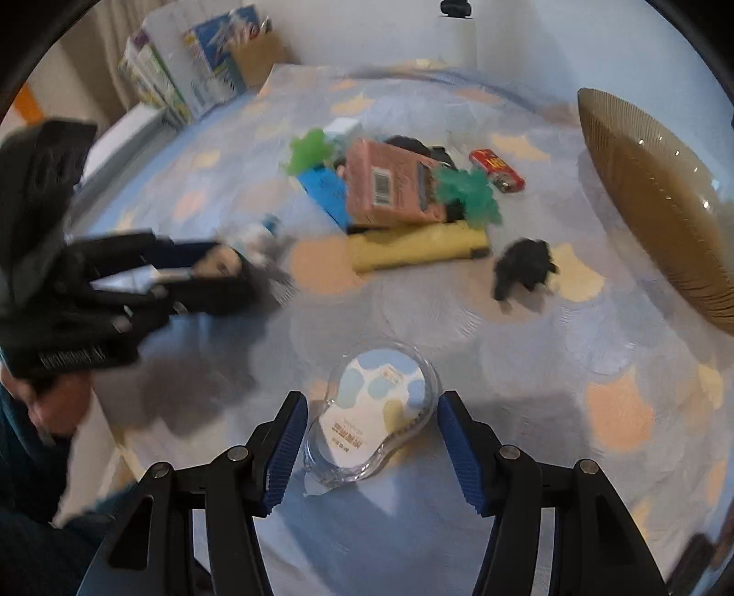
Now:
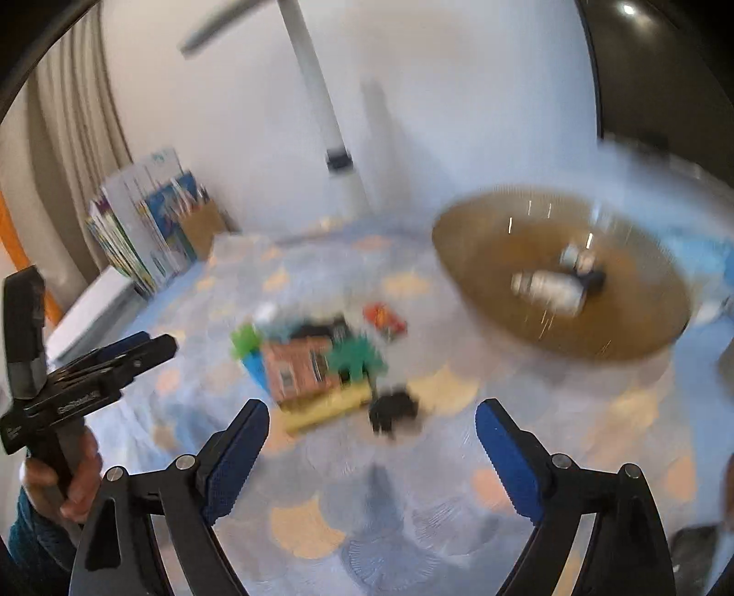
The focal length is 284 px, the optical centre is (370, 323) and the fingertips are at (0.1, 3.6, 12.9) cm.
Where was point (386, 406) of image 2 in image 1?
[532, 254]
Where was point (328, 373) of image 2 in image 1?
[434, 200]
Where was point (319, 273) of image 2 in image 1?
[412, 104]
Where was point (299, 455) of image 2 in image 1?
[370, 306]
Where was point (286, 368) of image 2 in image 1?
[382, 176]
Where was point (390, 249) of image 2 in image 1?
[501, 107]
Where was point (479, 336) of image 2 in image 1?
[603, 230]
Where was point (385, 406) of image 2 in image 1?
[530, 255]
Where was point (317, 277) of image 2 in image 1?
[409, 107]
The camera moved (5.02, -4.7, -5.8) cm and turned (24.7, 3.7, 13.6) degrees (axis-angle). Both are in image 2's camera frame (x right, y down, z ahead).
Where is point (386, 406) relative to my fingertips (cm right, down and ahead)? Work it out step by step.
In image 1: (532, 254)
Lens distortion: too large to triangulate
Depth by eye ≈ 17.7 cm
Right of the camera ≈ 1.1 cm
Down from the camera ≈ 5.3 cm
From the fingertips = (right, down, depth) − fingertips = (1.1, 5.3, 17.7) − (0.1, 3.6, 12.9) = (1.0, 1.7, 4.8) cm
If I closed now, would that point be between the fingertips? no
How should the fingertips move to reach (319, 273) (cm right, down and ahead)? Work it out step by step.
In image 1: (412, 104)
Lens distortion: significant, but it mostly cancels in the depth
With the camera's turn undone = (412, 104) rotated by (-24.7, -3.7, -13.6) degrees = (357, 256)
Parallax in x = 357 − 319 = 38 px
Pixels from centre = 357 − 370 = -13 px
Depth = (focal length × move right − pixels from centre × move ahead) ÷ parallax = (284 × 5.02 − (-13) × (-5.8)) ÷ 38 = (1425.68 − 75.4) ÷ 38 = 1350.28 ÷ 38 = 35.5 cm
Right of the camera ≈ -6.6 cm
Down from the camera ≈ -6.4 cm
From the fingertips = (right, down, depth) − fingertips = (-6.6, -6.4, 35.5) − (0.1, 3.6, 12.9) = (-6.7, -10.0, 22.6) cm
If I closed now, would that point be between the fingertips? no
